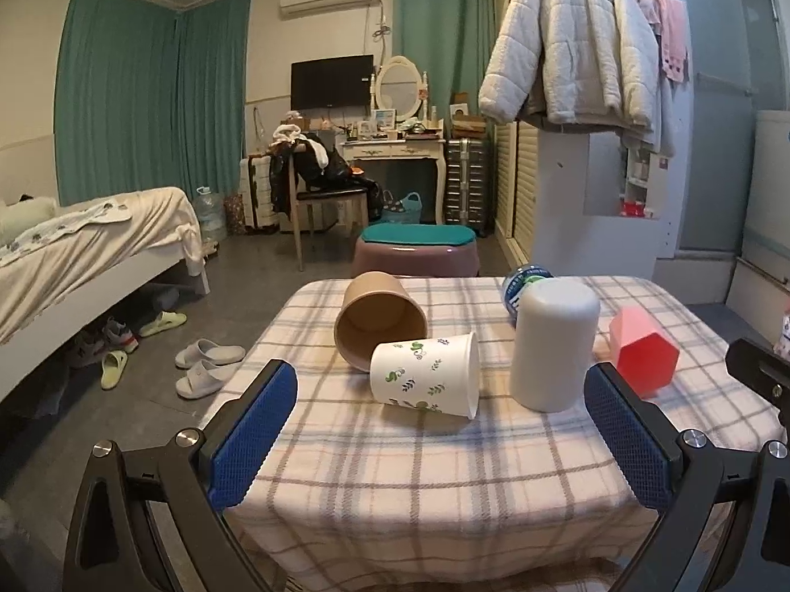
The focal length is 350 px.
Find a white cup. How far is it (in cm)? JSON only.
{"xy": [555, 346], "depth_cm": 25.6}
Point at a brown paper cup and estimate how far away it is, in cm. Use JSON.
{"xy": [381, 327], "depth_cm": 38.2}
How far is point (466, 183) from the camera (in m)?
2.414
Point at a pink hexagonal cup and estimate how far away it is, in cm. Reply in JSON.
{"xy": [644, 349], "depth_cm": 26.8}
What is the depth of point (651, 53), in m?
0.917
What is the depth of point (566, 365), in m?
0.260
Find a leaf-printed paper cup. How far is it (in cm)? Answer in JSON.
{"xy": [427, 376], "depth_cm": 25.4}
